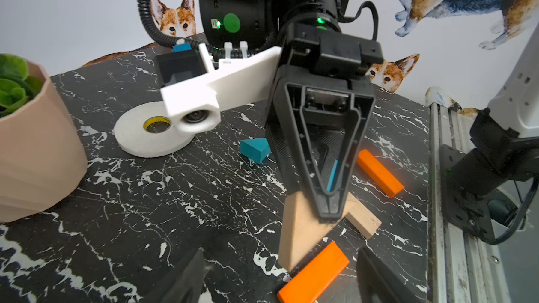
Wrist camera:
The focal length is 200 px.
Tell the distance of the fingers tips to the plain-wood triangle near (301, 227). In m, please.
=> 0.02 metres
